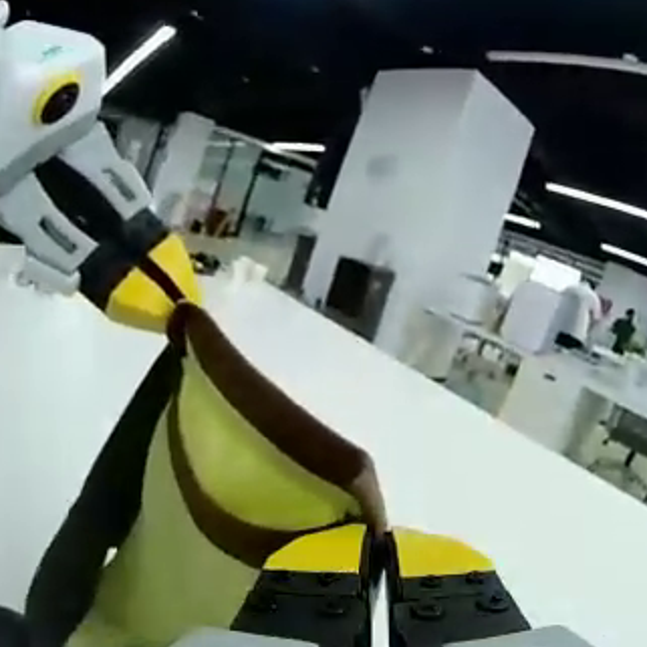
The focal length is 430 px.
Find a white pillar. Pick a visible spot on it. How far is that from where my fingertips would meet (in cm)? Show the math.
Where the fingertips would meet: pixel (418, 517), depth ≈ 12.8 cm
White pillar: pixel (424, 190), depth ≈ 284.0 cm
Ahead = object depth - fingertip depth = 284.0 - 12.8 = 271.2 cm
Right of the fingertips ≈ 27.9 cm
Down from the fingertips ≈ -111.9 cm
Straight-line distance = √(ahead² + right² + down²) = √(271.2² + 27.9² + (-111.9)²) = 294.7 cm
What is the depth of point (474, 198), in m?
3.06
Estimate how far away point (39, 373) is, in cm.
51.0
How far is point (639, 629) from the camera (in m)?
0.39
